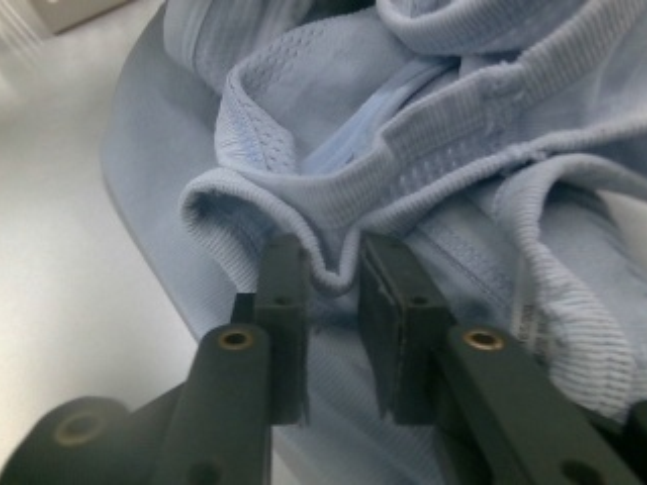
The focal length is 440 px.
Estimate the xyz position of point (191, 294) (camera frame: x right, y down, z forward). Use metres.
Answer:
(-0.043, 0.017, 0.141)

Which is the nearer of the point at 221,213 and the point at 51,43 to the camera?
the point at 221,213

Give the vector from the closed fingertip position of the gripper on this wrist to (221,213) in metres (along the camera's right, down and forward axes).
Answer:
(-0.029, -0.014, 0.007)

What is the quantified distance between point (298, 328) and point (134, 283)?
0.331 ft

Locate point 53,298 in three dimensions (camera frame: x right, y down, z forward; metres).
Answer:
(-0.097, 0.020, 0.151)

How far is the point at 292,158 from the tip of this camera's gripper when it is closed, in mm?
37

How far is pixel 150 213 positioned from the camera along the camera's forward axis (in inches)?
6.44

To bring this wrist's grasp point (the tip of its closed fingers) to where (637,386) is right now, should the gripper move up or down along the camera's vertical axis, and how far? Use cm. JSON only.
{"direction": "down", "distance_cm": 1.9}

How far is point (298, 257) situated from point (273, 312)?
0.02m

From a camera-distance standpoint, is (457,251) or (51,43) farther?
(51,43)

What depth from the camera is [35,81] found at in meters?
0.23

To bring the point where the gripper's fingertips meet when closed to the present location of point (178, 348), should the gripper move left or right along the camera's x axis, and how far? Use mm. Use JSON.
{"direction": "left", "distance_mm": 47}

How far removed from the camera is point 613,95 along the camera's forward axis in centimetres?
10.0

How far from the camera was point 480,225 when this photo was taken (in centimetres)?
10.0

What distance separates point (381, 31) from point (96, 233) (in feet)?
0.42

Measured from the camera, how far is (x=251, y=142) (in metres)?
0.13

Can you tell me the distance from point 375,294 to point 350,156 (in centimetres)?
4.7

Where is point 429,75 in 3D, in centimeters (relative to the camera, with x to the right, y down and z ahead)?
(2.9, -4.5, 12.1)

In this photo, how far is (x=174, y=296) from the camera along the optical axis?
0.14 metres

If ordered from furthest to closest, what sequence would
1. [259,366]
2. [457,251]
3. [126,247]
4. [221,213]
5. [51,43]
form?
1. [51,43]
2. [126,247]
3. [221,213]
4. [457,251]
5. [259,366]

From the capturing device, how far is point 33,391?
132 millimetres

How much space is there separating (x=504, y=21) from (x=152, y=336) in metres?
0.13

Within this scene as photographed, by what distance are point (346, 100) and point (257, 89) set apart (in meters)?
0.03

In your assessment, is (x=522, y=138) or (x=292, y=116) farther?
(x=292, y=116)

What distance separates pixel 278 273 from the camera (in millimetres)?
85

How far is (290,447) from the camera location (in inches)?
3.86

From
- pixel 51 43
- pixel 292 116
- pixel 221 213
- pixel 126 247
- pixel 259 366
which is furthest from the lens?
pixel 51 43
